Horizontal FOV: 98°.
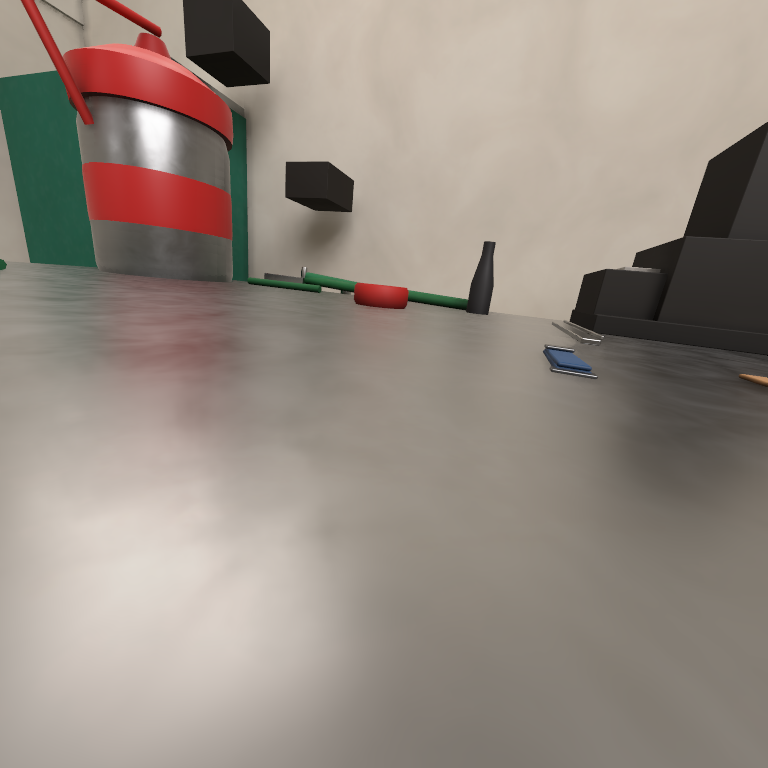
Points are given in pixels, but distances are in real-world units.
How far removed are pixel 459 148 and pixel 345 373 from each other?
149.1cm

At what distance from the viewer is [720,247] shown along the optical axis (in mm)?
560

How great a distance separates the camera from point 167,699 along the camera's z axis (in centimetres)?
4.1

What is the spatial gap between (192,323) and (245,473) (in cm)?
25.6

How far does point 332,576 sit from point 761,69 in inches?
70.07

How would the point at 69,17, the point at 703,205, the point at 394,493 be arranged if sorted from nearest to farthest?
the point at 394,493
the point at 703,205
the point at 69,17

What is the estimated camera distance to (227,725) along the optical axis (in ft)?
0.130

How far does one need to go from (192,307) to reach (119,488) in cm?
37.6

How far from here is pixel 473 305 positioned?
830mm

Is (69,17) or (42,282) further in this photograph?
(69,17)

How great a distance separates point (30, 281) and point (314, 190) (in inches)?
38.01

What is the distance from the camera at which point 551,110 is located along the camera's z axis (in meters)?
1.193

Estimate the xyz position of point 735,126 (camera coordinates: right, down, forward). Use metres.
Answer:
(1.107, -0.811, 1.051)

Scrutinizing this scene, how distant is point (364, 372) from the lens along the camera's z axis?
197mm

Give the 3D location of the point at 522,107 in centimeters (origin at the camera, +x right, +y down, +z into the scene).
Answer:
(50.6, -101.0, 121.9)

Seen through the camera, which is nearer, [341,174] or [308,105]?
[341,174]

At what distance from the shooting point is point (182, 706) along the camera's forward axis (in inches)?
1.60

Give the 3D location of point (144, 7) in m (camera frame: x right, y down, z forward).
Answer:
(-1.159, -1.822, 1.614)

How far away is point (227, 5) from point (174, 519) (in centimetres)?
177.2

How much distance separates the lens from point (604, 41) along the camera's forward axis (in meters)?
1.104

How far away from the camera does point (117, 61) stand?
2.458 feet

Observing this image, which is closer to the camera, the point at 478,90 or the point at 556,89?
the point at 556,89

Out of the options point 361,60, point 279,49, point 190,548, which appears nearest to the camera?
point 190,548
